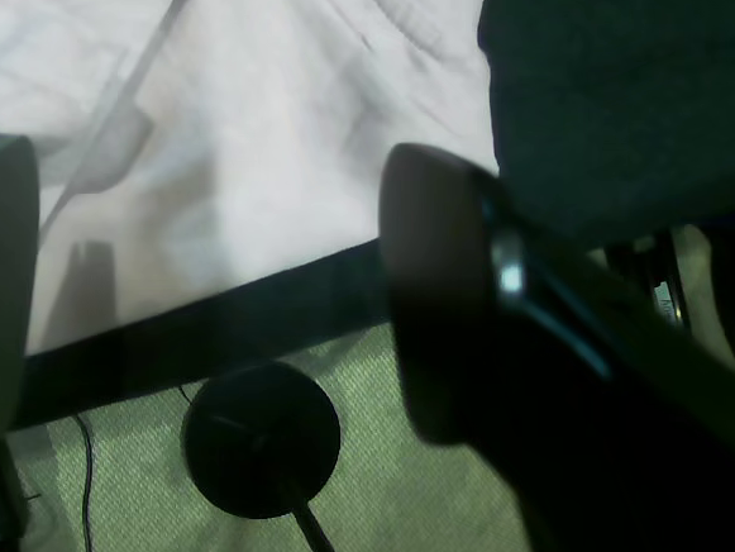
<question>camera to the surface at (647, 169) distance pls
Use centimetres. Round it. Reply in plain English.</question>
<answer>It's about 23 centimeters away.</answer>
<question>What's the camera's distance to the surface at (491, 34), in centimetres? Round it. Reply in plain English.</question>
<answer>Approximately 21 centimeters.</answer>
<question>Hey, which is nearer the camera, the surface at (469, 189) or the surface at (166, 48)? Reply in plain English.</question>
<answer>That would be the surface at (469, 189).</answer>
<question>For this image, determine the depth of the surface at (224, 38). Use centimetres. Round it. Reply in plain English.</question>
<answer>17 centimeters from the camera.</answer>
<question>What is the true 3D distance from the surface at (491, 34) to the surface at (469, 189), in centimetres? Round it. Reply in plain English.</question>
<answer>My estimate is 14 centimeters.</answer>
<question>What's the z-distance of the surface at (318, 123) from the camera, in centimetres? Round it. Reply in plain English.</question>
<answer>Looks like 18 centimeters.</answer>
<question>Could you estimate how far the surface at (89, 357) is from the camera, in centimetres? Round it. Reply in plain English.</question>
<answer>Estimated at 18 centimeters.</answer>
